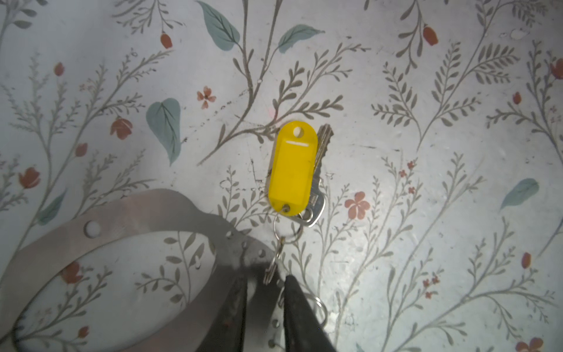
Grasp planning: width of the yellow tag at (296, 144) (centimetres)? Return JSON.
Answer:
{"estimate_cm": 2.2}
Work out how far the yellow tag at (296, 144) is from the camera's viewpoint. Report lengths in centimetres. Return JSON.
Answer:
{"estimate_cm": 10.6}
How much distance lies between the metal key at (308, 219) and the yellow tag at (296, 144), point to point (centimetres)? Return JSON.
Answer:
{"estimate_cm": 3.9}
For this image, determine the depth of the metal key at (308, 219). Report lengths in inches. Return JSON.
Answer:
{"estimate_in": 4.3}
